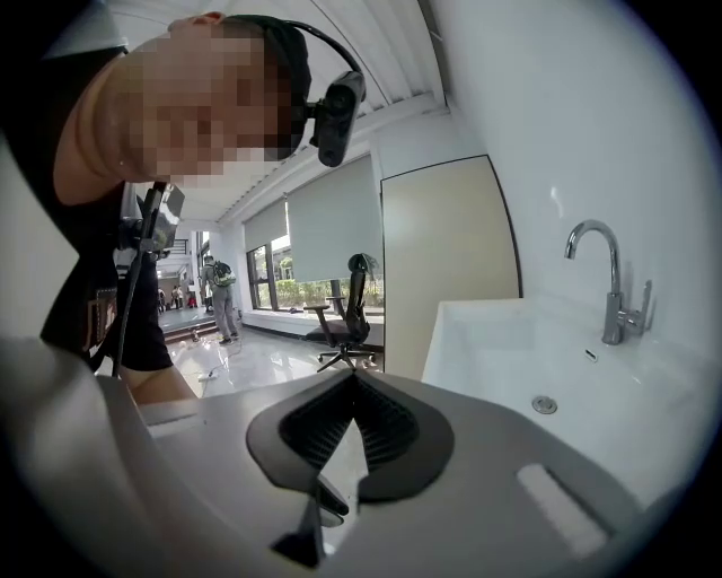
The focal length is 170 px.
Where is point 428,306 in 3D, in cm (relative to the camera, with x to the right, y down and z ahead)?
(46.3, 13.8, 106.5)

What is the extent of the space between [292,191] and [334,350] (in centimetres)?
268.6

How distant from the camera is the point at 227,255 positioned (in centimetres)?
377.7

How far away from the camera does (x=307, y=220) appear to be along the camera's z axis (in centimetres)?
251.9

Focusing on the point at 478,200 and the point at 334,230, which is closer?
the point at 478,200

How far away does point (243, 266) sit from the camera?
11.836 feet

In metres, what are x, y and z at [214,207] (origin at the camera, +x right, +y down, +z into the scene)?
(-3.272, -1.798, 2.996)

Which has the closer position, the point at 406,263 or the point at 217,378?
the point at 406,263

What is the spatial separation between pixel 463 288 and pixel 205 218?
17.995 ft

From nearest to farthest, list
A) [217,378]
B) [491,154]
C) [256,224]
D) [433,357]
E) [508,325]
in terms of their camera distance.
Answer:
[433,357] → [508,325] → [491,154] → [217,378] → [256,224]

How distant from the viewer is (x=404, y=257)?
1177 mm

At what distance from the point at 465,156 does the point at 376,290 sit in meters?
1.815

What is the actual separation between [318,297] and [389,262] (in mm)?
1805

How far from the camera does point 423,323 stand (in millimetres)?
1072

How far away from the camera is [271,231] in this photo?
9.946 ft

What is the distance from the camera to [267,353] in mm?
2286

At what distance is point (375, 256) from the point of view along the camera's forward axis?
2036 millimetres
